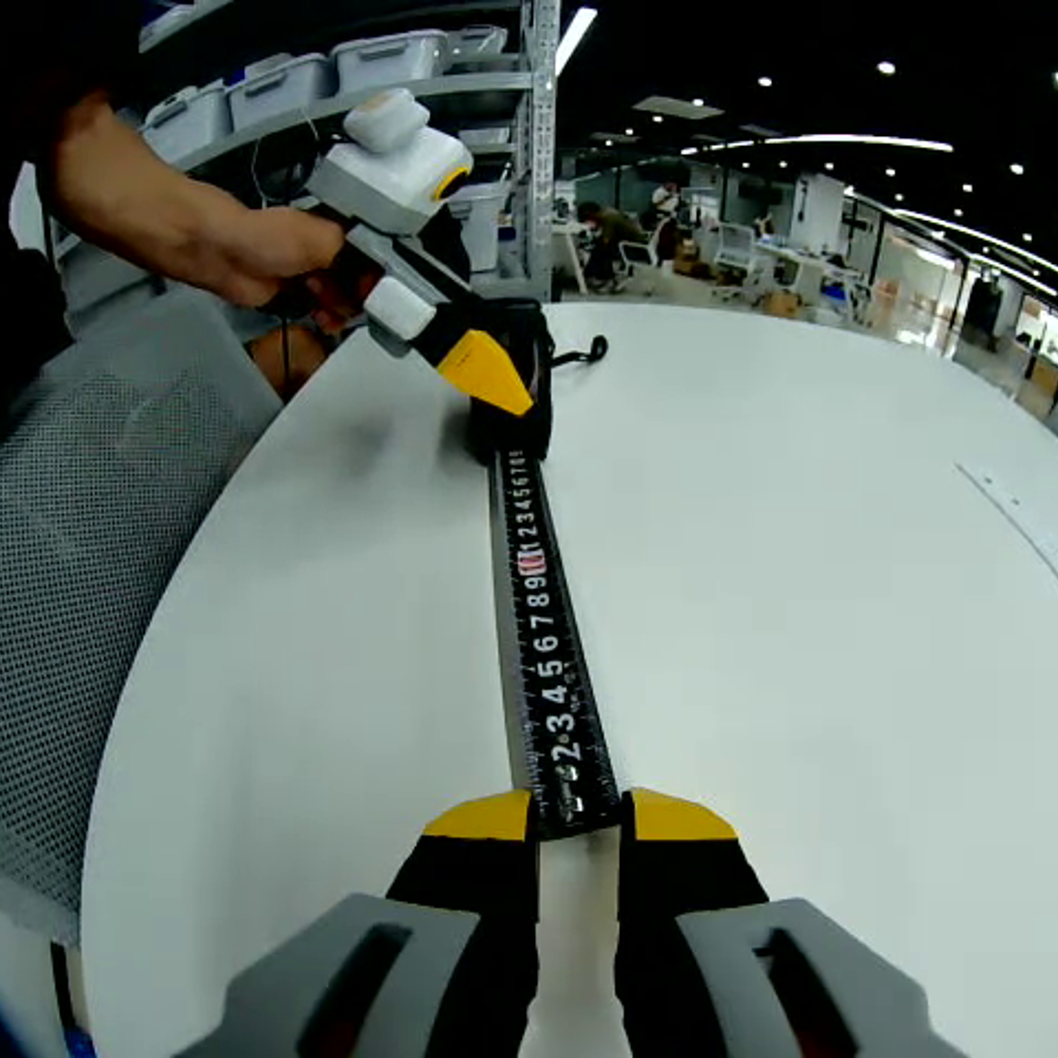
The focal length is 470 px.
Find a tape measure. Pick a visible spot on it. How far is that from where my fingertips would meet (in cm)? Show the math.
Where the fingertips would meet: at (596, 773), depth ≈ 12.5 cm
Tape measure: at (554, 717), depth ≈ 13.3 cm
Forward = object depth - fingertip depth = 13.3 - 12.5 = 0.8 cm
Right of the fingertips ≈ -1.2 cm
Down from the fingertips ≈ -1.5 cm
Distance = sqrt(forward^2 + right^2 + down^2) = sqrt(0.8^2 + (-1.2)^2 + (-1.5)^2) = 2.1 cm
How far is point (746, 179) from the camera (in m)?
3.86
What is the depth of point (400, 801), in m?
0.12
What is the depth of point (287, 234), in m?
0.15
